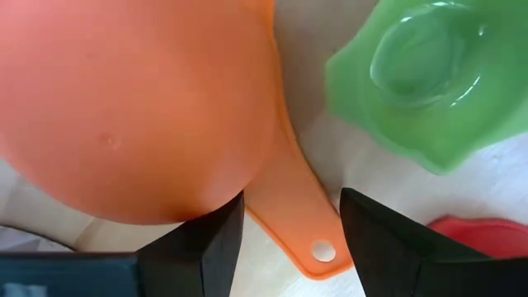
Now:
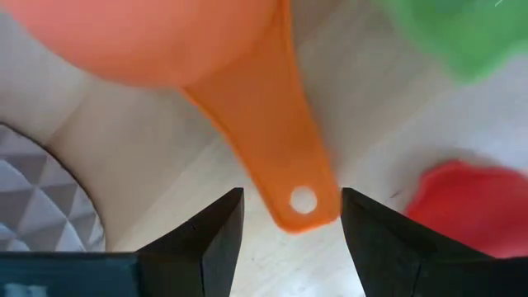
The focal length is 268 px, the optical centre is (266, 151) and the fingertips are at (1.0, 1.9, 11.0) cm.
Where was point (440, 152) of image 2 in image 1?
[436, 210]
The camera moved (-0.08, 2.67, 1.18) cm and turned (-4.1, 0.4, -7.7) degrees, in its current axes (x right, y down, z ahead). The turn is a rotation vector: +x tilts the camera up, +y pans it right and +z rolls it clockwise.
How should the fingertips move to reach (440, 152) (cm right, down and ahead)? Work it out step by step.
In image 1: (436, 210)
Lens distortion: small
With the camera's turn undone = (436, 210) rotated by (4.1, -0.4, 7.7) degrees = (423, 212)
Disparity in y = 212 - 152 = 60 px
Pixels from centre = 212 - 151 = 61 px
Depth = (focal length · move down - pixels from centre · move ahead) / disparity = (268 · 2.67 - 61 · 1.18) / 60 = (715.56 - 71.98) / 60 = 643.58 / 60 = 10.7 cm
Right of the camera = (x - centre x) · depth / focal length = (440 - 266) · 10.7 / 268 = 6.9 cm
Down from the camera = (y - centre y) · depth / focal length = (152 - 151) · 10.7 / 268 = 0.0 cm
From the fingertips = (right, down, depth) - fingertips = (6.9, 0.0, 10.7) - (1.0, 1.9, 11.0) = (5.9, -1.9, -0.3) cm
Between the fingers? no
